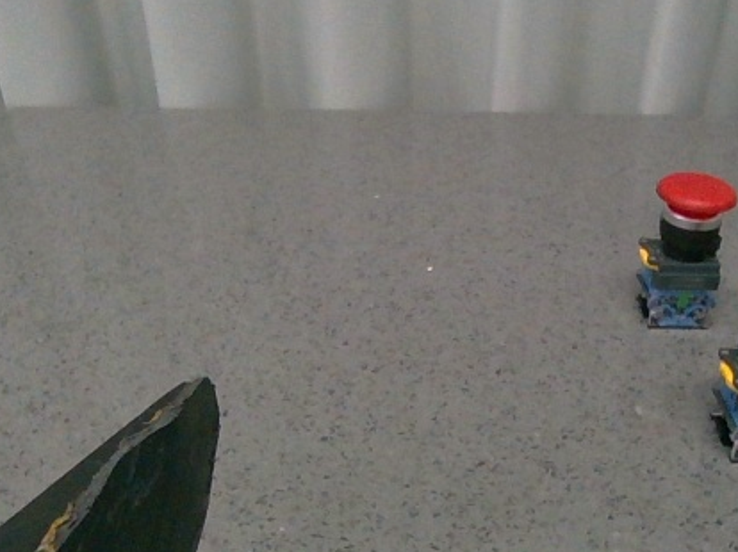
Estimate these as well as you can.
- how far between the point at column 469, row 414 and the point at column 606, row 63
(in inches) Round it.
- Approximately 18 inches.
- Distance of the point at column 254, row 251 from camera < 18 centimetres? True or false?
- False.
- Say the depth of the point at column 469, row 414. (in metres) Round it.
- Approximately 0.32 metres.
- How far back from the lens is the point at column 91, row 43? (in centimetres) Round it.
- Approximately 70 centimetres.
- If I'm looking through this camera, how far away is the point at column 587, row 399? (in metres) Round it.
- Approximately 0.32 metres.
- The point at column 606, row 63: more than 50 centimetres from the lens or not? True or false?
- True.
